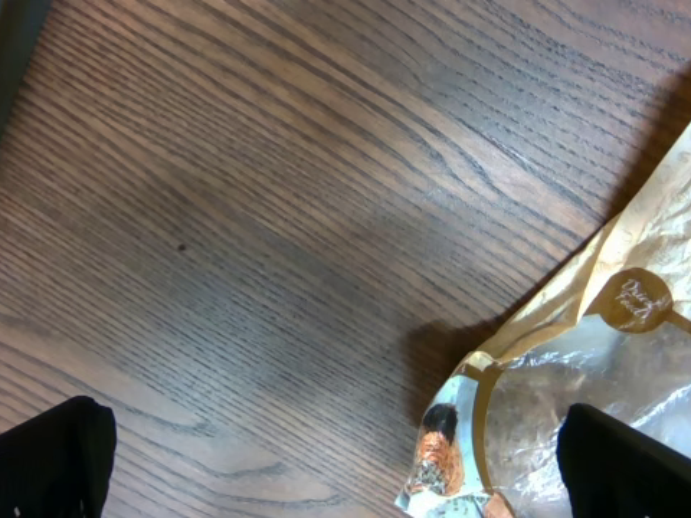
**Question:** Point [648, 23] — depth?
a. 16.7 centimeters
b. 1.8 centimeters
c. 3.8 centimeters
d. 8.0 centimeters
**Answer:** a.

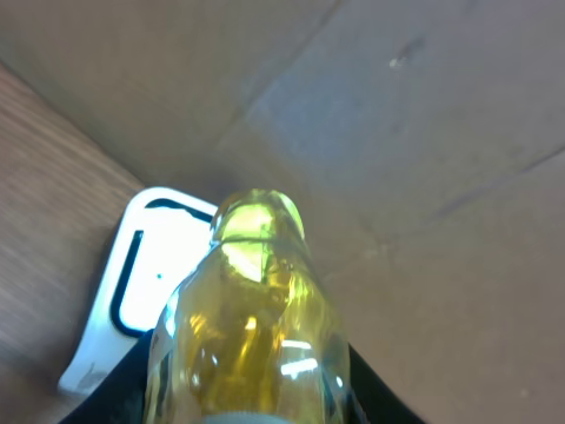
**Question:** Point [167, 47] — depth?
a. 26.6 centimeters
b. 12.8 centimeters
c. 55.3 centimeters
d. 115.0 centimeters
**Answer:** a.

